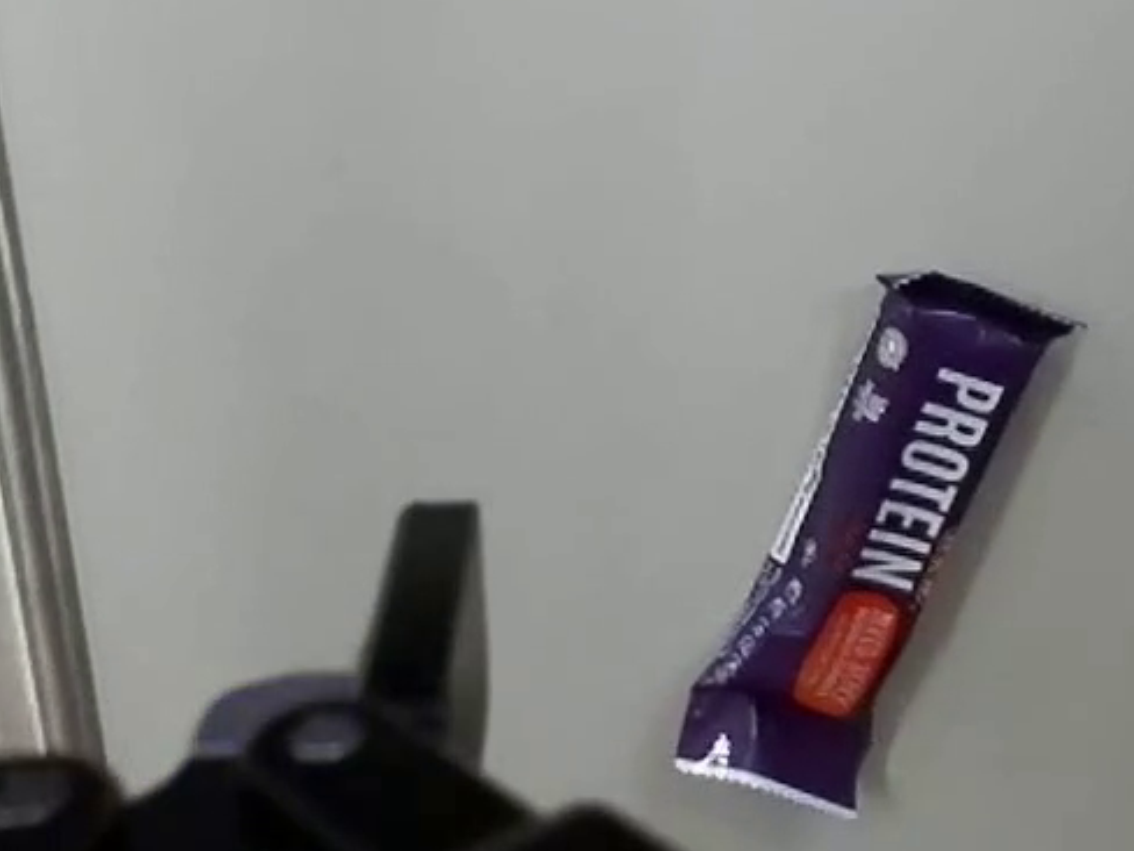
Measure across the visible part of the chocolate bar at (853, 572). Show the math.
Real size ≈ 13.5 cm
Endpoints: (755, 788), (983, 289)
Apparent size = √((983 − 755)² + (788 − 289)²) = 549 px
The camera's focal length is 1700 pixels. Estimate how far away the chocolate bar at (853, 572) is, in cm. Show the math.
Distance = focal length × real size ÷ apparent size = 1700 × 13.5 ÷ 549 = 41.8 cm
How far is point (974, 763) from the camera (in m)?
0.45
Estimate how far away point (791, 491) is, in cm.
42.3
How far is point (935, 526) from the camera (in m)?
0.41
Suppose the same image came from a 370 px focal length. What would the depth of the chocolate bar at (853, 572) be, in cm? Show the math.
Distance = focal length × real size ÷ apparent size = 370 × 13.5 ÷ 549 = 9.1 cm
